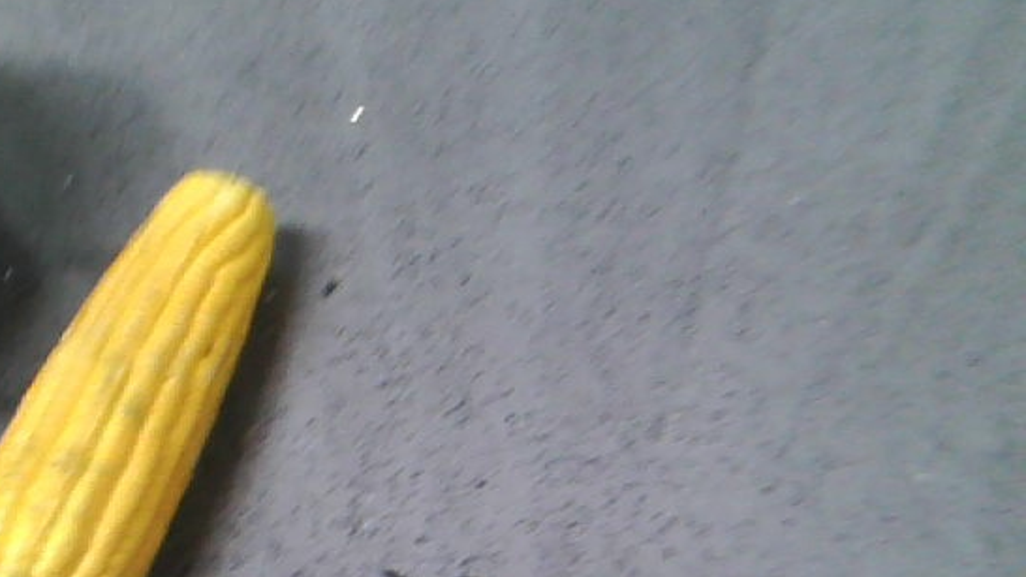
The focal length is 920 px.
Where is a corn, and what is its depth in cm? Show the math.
Position in the image: (72, 504)
Endpoints: (51, 354), (208, 432)
Size in pixels = √((208 − 51)² + (432 − 354)²) = 175 px
True size ≈ 4.8 cm
Distance from the camera = focal length × true size ÷ size in pixels = 920 × 4.8 ÷ 175 = 25.2 cm
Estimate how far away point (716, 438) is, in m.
0.287
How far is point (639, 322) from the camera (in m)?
0.313
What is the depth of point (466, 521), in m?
0.276
